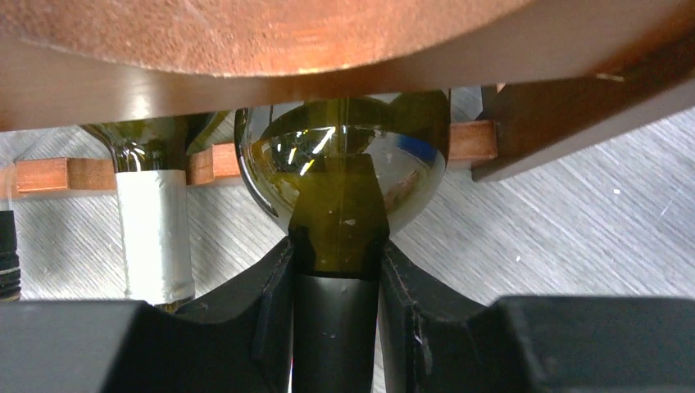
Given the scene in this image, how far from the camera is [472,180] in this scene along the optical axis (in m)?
0.178

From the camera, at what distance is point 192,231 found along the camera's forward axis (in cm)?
19.2

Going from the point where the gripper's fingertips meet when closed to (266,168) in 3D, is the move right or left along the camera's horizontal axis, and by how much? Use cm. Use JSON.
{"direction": "left", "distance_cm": 2.0}

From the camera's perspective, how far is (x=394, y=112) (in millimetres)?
95

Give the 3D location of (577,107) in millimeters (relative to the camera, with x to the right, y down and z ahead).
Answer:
(59, -23, 88)

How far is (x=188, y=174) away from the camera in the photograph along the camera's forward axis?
167 mm

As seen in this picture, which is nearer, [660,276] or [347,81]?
[347,81]

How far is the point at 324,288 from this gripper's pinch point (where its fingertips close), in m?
0.045

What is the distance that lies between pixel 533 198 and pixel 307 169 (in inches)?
5.10

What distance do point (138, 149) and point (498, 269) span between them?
17.4 centimetres

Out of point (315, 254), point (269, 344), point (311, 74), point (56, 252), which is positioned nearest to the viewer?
point (311, 74)

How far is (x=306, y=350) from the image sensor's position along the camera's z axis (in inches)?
4.19

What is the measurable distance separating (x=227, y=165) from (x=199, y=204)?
0.054 m

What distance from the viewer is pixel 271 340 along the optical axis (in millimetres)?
89

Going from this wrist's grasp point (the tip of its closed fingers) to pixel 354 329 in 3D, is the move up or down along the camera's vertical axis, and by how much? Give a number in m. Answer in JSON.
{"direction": "down", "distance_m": 0.020}

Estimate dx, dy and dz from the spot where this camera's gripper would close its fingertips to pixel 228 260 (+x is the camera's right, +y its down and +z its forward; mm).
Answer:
(-58, 14, 40)

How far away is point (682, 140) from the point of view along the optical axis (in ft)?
0.557

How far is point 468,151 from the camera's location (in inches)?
5.55

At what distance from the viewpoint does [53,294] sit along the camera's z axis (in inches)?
7.81

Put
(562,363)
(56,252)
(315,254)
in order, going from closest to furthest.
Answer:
(562,363) → (315,254) → (56,252)

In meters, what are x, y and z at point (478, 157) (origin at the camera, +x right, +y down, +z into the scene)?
(0.054, -0.017, 0.141)

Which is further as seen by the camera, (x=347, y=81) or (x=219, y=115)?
(x=219, y=115)

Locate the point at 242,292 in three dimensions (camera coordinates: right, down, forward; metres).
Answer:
(-0.025, 0.022, 0.086)

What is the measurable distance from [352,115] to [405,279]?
46 millimetres

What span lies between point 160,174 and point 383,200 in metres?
0.104

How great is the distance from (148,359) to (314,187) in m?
0.065

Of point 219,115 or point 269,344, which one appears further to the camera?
point 219,115
